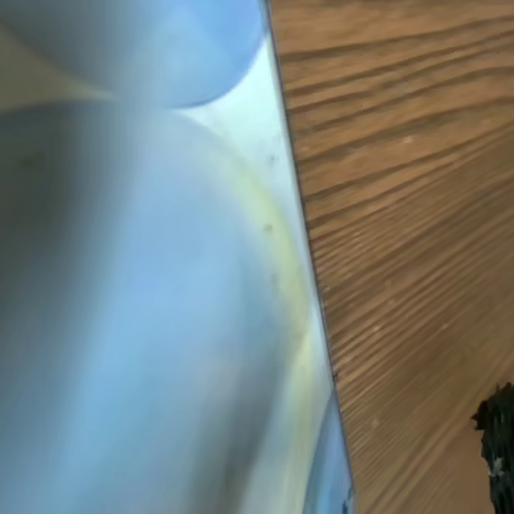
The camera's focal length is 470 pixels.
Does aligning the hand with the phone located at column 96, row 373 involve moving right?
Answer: No
